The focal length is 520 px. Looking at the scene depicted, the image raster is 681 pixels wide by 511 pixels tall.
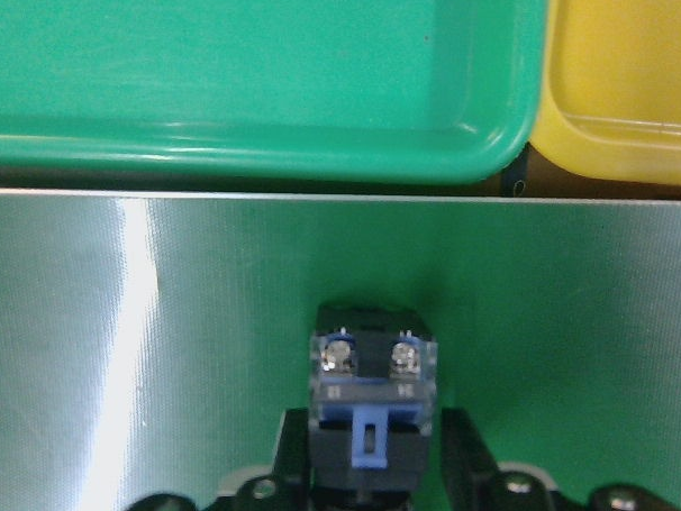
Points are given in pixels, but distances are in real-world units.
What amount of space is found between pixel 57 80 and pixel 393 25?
13.7 cm

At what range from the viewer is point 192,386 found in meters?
0.158

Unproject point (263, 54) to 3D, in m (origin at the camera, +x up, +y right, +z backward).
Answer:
(0.080, -0.030, -0.206)

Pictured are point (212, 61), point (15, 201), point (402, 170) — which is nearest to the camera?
point (15, 201)

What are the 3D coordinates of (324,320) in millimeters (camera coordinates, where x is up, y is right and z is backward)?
(-18, -4, -143)

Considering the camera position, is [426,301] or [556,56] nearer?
[426,301]

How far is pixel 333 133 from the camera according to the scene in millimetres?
203

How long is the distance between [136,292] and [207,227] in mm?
29

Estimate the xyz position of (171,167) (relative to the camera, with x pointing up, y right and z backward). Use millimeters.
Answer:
(32, -62, -191)

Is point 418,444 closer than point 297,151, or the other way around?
point 418,444

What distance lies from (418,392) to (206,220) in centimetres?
7.6

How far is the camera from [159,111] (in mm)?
210

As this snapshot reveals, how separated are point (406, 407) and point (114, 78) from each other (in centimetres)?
17.2

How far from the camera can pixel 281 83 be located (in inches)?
8.17

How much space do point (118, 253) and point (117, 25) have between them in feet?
0.353

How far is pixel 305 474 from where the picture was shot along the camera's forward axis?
0.130m

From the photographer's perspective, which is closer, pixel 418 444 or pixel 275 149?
pixel 418 444

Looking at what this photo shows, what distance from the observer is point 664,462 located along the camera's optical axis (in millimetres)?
158

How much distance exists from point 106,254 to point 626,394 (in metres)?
0.159

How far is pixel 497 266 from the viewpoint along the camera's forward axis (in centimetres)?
15.1

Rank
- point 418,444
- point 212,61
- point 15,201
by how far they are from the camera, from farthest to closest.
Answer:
point 212,61 > point 15,201 > point 418,444

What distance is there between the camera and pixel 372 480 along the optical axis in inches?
5.20

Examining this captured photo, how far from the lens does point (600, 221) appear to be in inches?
5.88
